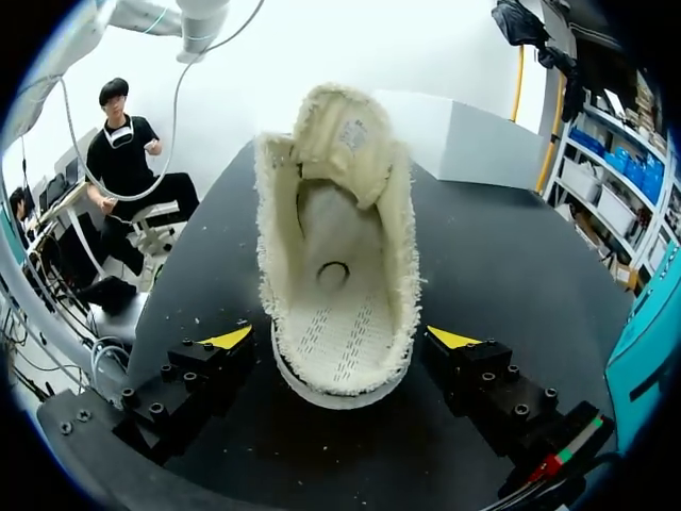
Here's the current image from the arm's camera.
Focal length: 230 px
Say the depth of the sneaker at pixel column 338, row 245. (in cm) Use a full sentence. The camera is separated from the sneaker at pixel column 338, row 245 by 18.2 cm.
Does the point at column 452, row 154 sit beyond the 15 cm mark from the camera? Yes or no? Yes
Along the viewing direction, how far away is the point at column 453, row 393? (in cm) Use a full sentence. The depth of the point at column 453, row 393 is 6.9 cm.
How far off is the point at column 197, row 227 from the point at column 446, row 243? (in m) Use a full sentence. From the point at column 446, row 243 to the point at column 197, row 227 it is 0.275 m.
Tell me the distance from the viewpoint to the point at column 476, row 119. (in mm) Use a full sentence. The distance from the camera to the point at column 476, row 119 is 269 mm.
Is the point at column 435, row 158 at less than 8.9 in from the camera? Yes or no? No
